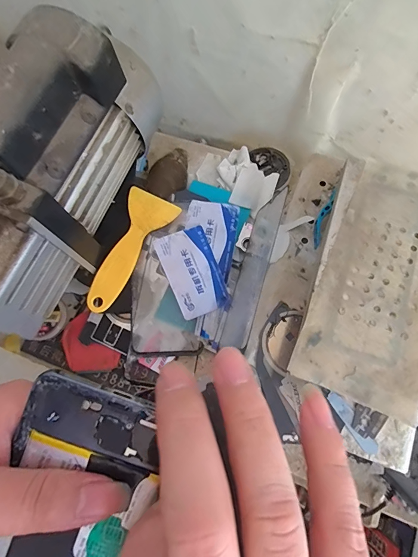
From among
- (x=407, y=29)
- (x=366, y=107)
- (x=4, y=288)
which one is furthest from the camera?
(x=366, y=107)

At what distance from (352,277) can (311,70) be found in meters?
0.247

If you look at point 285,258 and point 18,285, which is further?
point 285,258

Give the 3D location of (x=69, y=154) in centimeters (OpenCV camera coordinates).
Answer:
(-11.0, -9.8, 27.2)

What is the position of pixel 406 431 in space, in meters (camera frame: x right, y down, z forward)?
(0.142, 0.110, 0.247)

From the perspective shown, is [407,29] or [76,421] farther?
[407,29]

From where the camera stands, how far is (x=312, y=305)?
226mm

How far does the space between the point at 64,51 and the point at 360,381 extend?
303 millimetres

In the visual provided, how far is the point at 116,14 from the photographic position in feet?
1.237

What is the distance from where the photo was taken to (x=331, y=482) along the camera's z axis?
12.3cm

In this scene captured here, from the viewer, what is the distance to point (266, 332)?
274mm

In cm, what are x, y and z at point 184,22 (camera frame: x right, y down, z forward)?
(-2.5, -26.2, 34.9)

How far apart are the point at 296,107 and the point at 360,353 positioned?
305 mm

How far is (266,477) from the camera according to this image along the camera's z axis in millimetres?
109

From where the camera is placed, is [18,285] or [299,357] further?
[18,285]

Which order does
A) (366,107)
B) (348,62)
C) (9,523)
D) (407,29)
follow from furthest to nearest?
(366,107) → (348,62) → (407,29) → (9,523)

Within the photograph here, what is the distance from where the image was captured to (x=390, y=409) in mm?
204

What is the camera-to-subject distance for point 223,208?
0.360 m

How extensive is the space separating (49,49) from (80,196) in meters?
0.106

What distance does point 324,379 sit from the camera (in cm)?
21.2

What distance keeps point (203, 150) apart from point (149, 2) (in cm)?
15.4

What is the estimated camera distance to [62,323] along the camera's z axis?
366 mm

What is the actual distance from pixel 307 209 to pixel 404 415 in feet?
0.579
